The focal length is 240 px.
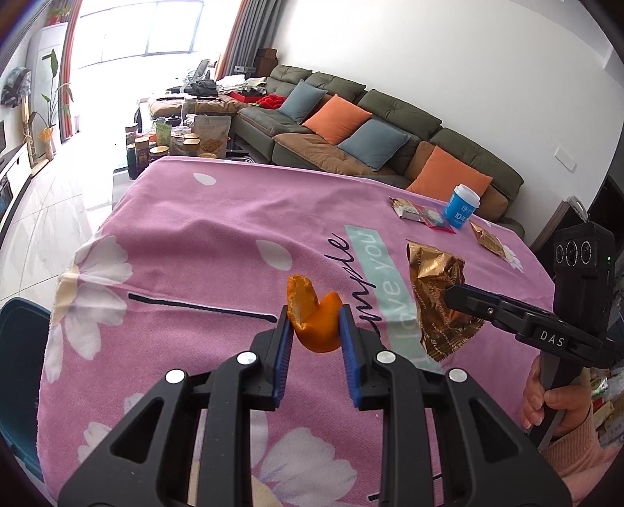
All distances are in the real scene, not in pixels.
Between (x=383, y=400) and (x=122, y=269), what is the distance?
0.652 feet

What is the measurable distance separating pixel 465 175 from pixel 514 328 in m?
1.330

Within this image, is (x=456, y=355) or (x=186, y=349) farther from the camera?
(x=456, y=355)

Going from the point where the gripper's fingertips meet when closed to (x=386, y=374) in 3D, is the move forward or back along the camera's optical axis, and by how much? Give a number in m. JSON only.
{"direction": "back", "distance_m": 0.062}

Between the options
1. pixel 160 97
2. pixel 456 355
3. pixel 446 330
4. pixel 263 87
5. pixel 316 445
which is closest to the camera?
pixel 316 445

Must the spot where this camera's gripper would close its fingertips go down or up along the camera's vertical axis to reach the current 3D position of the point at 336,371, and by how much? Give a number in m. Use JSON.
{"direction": "down", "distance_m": 0.048}

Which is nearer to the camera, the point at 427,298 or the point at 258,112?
the point at 427,298

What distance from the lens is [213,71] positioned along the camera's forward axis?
246.4 centimetres

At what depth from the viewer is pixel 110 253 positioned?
146 mm

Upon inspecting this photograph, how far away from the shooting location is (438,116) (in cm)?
140.2

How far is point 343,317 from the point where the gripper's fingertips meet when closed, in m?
0.032

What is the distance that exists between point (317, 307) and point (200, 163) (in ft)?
0.943

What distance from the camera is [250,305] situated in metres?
0.170

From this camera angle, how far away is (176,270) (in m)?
0.168

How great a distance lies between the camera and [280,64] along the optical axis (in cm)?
248.9

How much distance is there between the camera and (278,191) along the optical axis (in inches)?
11.62

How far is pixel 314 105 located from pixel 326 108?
7.25 inches

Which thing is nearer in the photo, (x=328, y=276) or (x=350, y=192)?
(x=328, y=276)

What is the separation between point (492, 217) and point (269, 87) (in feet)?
8.257

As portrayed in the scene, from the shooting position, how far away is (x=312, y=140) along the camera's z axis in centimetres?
153.4

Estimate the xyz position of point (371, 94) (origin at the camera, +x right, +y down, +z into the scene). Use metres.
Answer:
(0.452, -1.272, 1.604)

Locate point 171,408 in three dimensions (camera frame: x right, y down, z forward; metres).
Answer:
(-0.040, 0.044, 0.047)

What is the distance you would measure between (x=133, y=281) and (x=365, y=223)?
266 millimetres

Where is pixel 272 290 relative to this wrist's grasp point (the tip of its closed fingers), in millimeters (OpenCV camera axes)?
(-34, -4, 56)

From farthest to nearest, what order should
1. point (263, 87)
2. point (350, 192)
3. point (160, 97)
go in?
point (263, 87) > point (160, 97) > point (350, 192)

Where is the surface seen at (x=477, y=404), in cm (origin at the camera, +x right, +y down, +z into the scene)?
(4.8, 4.5, 4.8)

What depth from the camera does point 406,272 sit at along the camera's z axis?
0.254 m
